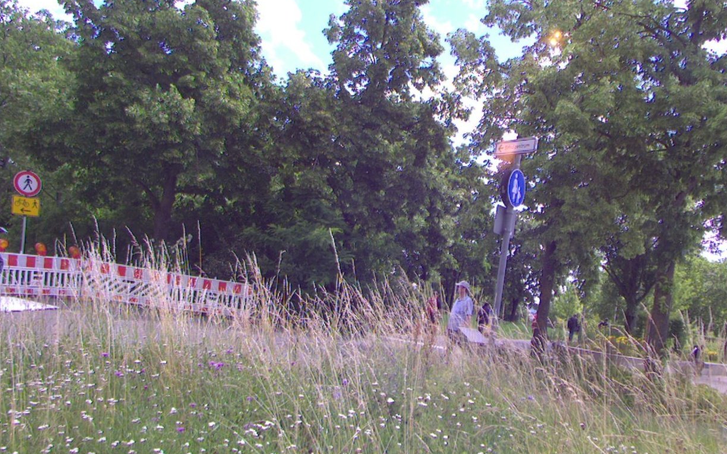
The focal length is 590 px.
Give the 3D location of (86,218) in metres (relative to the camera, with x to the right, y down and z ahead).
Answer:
(-8.95, -0.21, 20.24)

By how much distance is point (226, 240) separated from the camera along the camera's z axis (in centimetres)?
1962

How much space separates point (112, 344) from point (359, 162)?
50.9 feet

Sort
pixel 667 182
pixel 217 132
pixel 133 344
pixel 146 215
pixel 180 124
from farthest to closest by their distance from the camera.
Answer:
pixel 146 215 → pixel 217 132 → pixel 180 124 → pixel 667 182 → pixel 133 344

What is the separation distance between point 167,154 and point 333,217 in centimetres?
650

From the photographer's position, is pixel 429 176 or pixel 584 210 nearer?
pixel 584 210

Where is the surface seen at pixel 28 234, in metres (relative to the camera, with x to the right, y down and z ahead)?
(-10.43, 0.30, 19.67)

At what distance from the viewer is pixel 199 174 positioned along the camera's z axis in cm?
1629

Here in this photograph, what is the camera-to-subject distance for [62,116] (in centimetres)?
1717

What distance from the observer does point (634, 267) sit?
26.3 metres

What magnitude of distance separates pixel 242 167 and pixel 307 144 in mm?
2121

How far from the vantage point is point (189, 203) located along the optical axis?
20.0 metres

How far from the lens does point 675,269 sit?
1152cm

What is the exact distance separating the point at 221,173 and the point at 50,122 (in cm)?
442

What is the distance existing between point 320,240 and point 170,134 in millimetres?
4517

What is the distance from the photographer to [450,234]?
1676 centimetres

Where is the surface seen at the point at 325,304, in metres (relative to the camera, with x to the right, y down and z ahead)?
(-1.10, 2.19, 17.17)

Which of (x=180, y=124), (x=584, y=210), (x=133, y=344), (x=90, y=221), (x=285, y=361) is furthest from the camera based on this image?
(x=90, y=221)

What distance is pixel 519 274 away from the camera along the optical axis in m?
47.8

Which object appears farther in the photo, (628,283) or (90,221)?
(628,283)

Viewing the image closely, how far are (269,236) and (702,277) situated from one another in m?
67.1

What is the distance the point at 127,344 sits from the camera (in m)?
5.37

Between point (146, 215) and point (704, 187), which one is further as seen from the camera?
point (146, 215)
